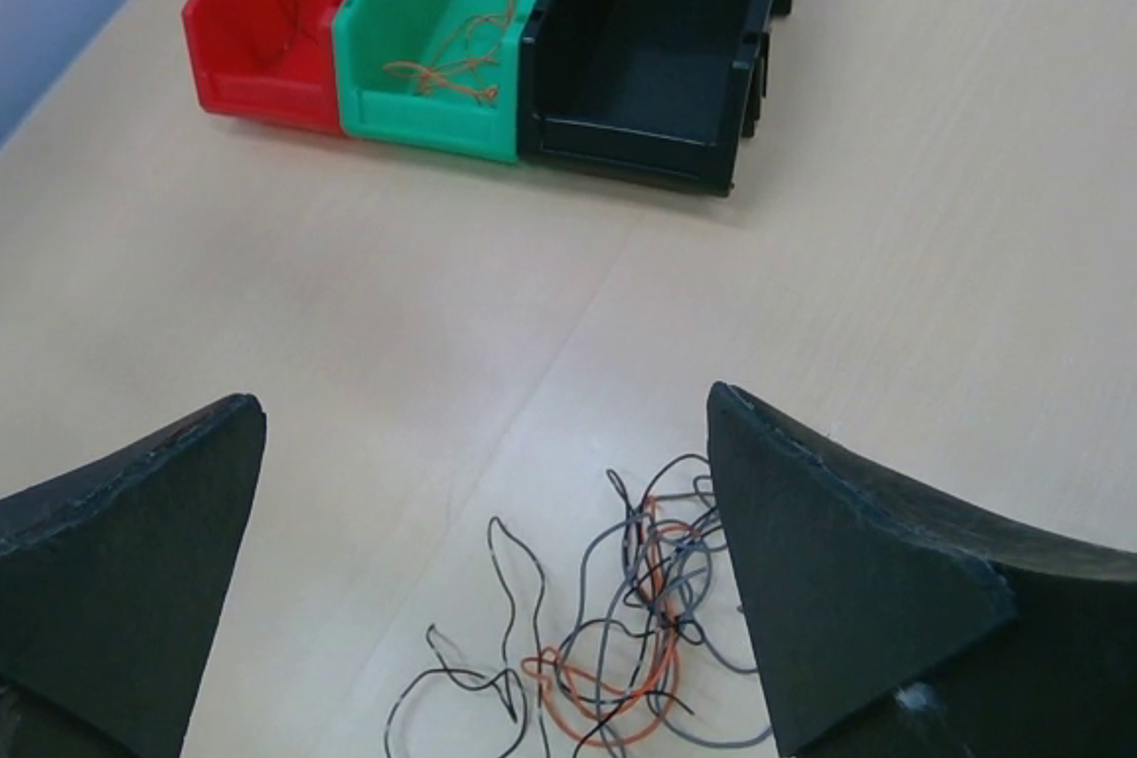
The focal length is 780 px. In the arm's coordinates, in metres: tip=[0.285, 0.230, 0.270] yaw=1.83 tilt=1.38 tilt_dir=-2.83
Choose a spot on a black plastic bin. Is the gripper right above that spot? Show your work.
Black plastic bin: pixel (644, 66)
Where the gripper would land: (644, 595)
Offset right in the picture ≈ 0.029 m
Offset up in the picture ≈ 0.299 m
Picture right, in the arm's axes = (cos(yaw), sin(yaw)) = (cos(1.83), sin(1.83)) = (-0.256, 0.967)
Picture up, in the arm's axes = (-sin(yaw), cos(yaw)) = (-0.967, -0.256)
Move = offset right × picture right + offset up × picture up = 0.029 × (-0.256, 0.967) + 0.299 × (-0.967, -0.256) = (-0.297, -0.049) m
Goal = tip + move = (0.285, 0.230) + (-0.297, -0.049) = (-0.012, 0.181) m
Length of the move = √((-0.297)² + (-0.049)²) = 0.301 m
Lined up (within 0.02 m)? 0.301 ≥ 0.02, so no
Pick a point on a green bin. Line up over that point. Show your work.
Green bin: pixel (437, 6)
Where the gripper would land: (644, 595)
Offset right in the picture ≈ -0.100 m
Offset up in the picture ≈ 0.369 m
Picture right, in the arm's axes = (cos(yaw), sin(yaw)) = (cos(1.83), sin(1.83)) = (-0.256, 0.967)
Picture up, in the arm's axes = (-sin(yaw), cos(yaw)) = (-0.967, -0.256)
Move = offset right × picture right + offset up × picture up = -0.100 × (-0.256, 0.967) + 0.369 × (-0.967, -0.256) = (-0.331, -0.191) m
Goal = tip + move = (0.285, 0.230) + (-0.331, -0.191) = (-0.046, 0.039) m
Length of the move = √((-0.331)² + (-0.191)²) = 0.382 m
Already lined up (within 0.02 m)? 0.382 ≥ 0.02, so no
